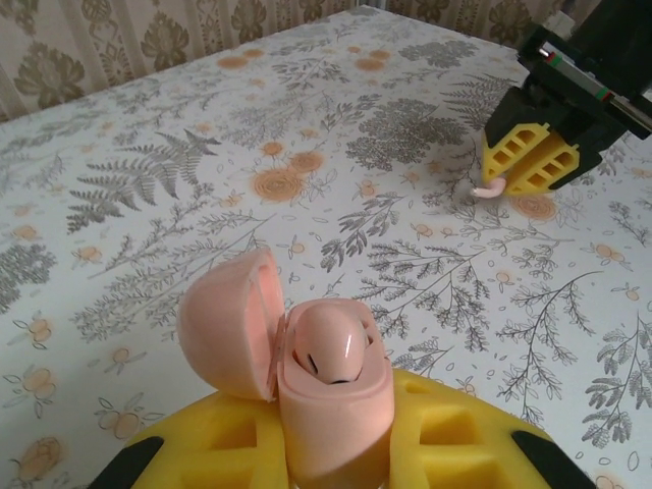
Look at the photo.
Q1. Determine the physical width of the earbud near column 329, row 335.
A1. Around 0.013 m across.

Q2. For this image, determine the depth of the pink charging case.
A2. Roughly 0.061 m.

